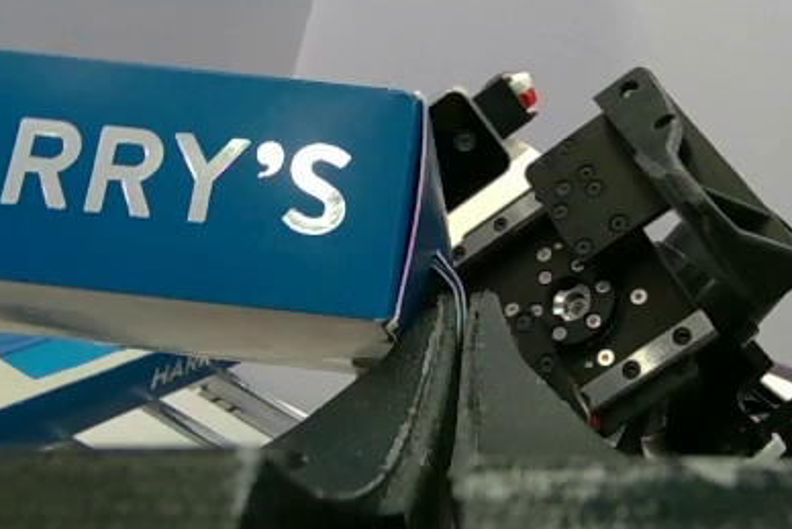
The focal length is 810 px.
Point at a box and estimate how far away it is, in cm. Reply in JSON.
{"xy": [156, 209], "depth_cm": 11.4}
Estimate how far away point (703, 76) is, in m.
0.871
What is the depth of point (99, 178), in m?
0.115
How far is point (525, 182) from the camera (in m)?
0.314
